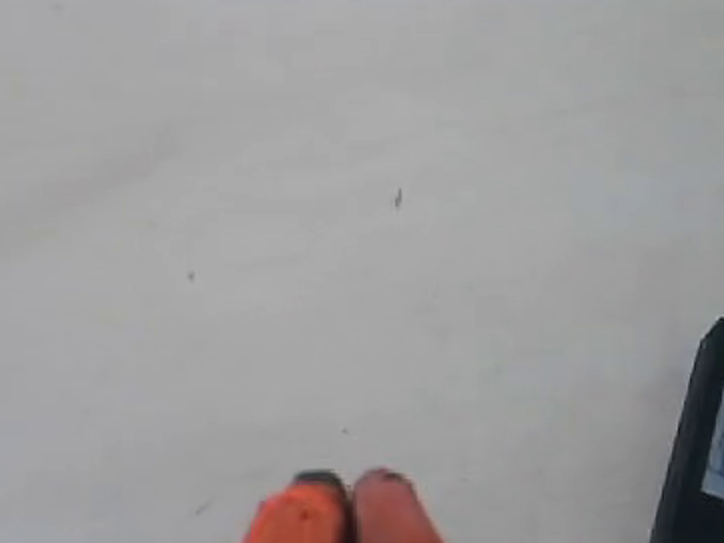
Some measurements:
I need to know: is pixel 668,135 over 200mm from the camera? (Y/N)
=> Y.
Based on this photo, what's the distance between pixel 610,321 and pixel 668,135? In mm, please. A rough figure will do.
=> 91mm.
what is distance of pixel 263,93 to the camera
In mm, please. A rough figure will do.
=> 417mm.
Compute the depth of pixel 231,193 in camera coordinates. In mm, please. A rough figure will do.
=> 395mm.
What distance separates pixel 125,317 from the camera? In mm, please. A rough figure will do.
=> 370mm.
